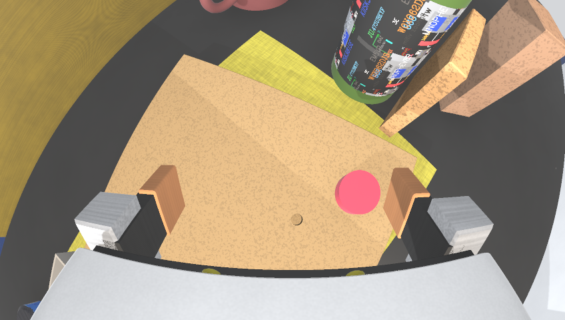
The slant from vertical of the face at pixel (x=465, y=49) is 90°.
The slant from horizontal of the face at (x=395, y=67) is 90°.
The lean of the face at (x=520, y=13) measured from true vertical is 0°.
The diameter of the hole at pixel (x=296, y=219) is 0.3in.
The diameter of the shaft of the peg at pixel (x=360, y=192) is 1.1in.
